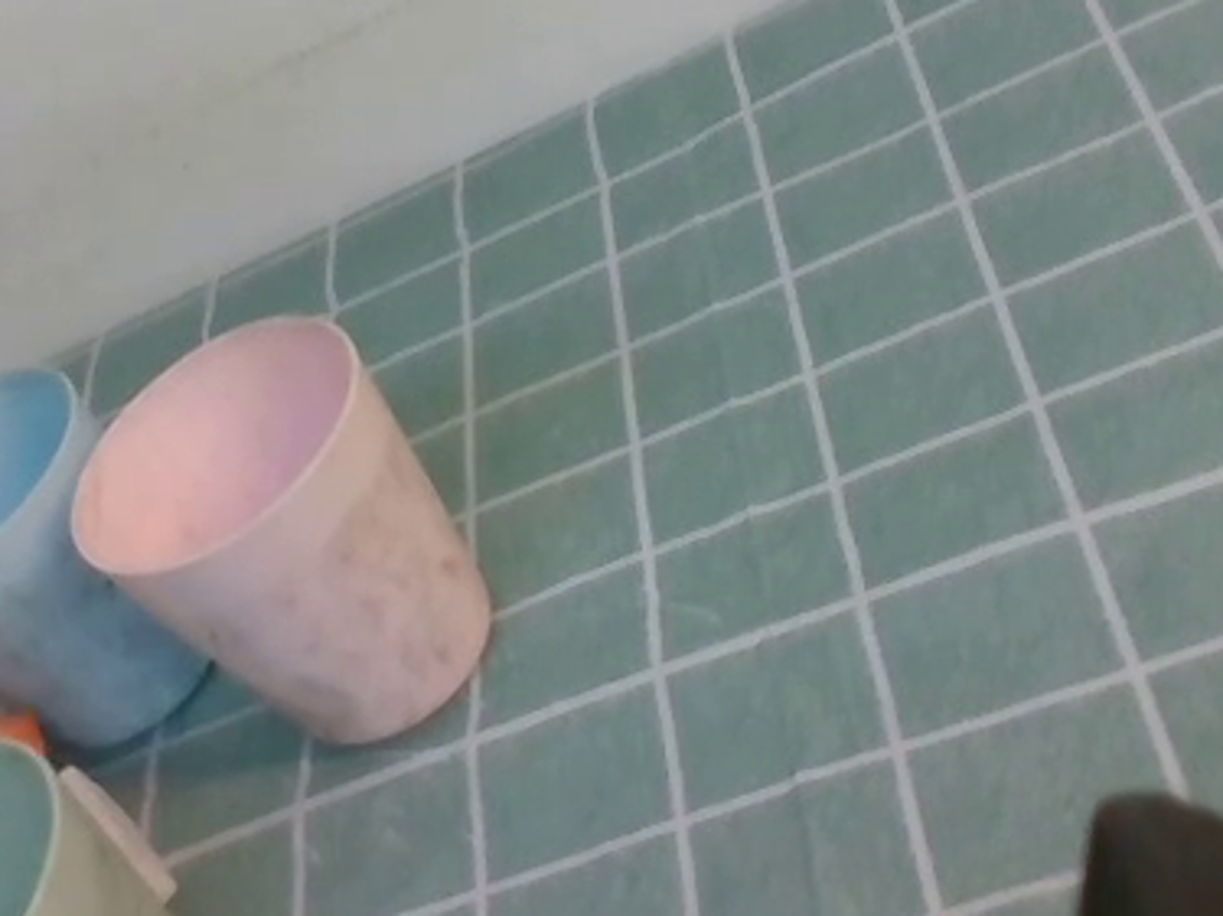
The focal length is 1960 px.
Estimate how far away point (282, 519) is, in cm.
40.7
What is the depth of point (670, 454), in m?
0.471
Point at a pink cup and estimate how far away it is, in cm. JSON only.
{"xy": [285, 529], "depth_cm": 40.8}
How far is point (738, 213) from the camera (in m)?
0.520
